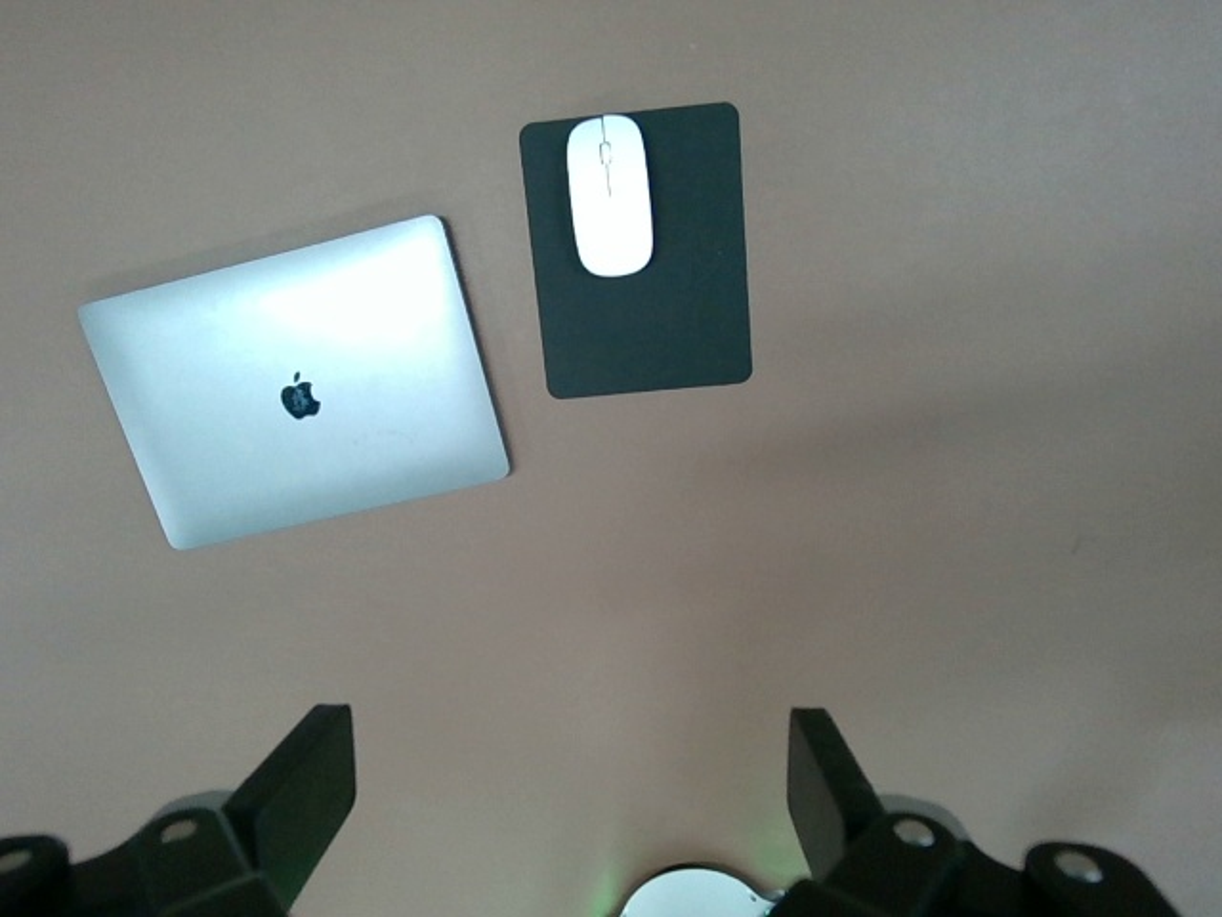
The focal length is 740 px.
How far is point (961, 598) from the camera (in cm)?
63.6
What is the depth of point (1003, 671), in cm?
65.2
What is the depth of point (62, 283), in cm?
58.8
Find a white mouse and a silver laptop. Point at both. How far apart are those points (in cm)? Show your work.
White mouse: at (608, 172), depth ≈ 53.8 cm
Silver laptop: at (294, 386), depth ≈ 59.8 cm
Gap across the image ≈ 29.5 cm
Depth gap = 59.8 − 53.8 = 6.0 cm
Distance = √(gap across the image² + depth gap²) = √(29.5² + 6.0²) = 30.1 cm
